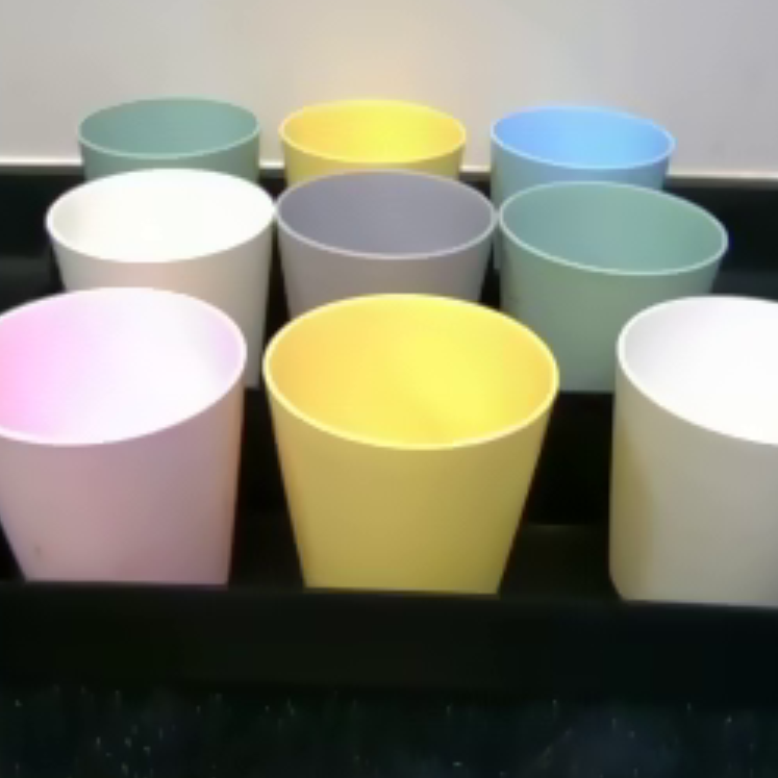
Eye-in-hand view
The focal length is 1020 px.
If the yellow cup at (407, 376) and the pink cup at (95, 379) were packed in a box in reverse order from how the photo shows them, which side would the yellow cup at (407, 376) be on, left or right?
=> Left
If a sideways scanning beam hits the pink cup at (95, 379) after the yellow cup at (407, 376), is it travelling toward the right or left?
=> Left
